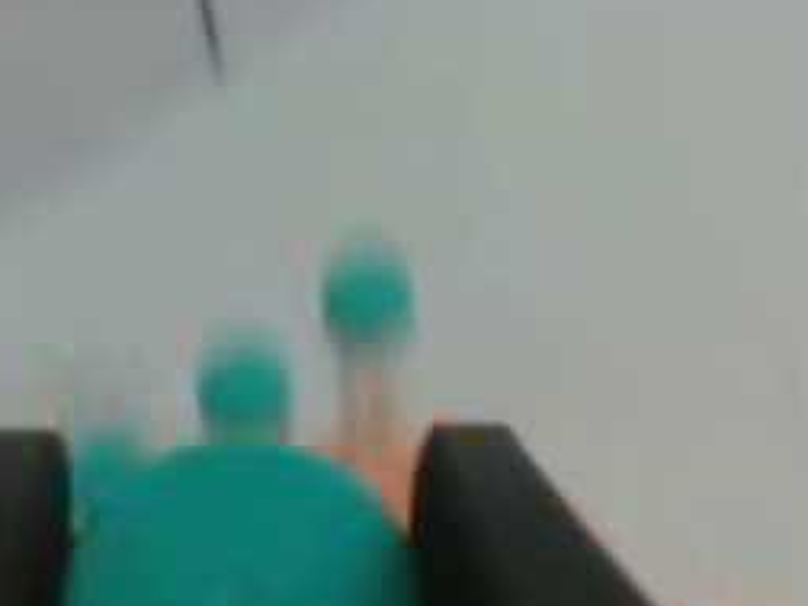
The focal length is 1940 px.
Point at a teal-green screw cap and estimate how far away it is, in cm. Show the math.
Location: (363, 293)
Endpoints: (322, 293), (412, 293)
Apparent size = 412 - 322 = 90 px
True size: about 2.8 cm
Distance from the camera = focal length * true size / apparent size = 1940 * 2.8 / 90 = 60.4 cm
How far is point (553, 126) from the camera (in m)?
0.676
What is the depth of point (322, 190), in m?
0.667
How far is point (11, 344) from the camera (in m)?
0.634
